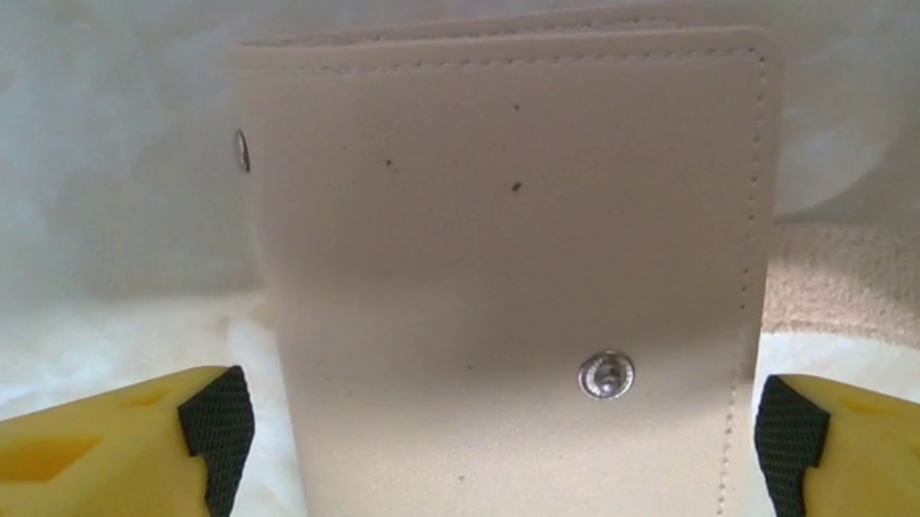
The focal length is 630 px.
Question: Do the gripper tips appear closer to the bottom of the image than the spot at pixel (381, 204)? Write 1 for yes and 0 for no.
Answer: 1.

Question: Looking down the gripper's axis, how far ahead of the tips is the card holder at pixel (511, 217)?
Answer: Approximately 0.5 centimeters.

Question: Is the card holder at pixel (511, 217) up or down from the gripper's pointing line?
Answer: Up.

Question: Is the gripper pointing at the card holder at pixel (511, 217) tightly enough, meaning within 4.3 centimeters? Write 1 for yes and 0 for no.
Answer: 1

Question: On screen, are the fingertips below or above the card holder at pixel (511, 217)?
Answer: Below.

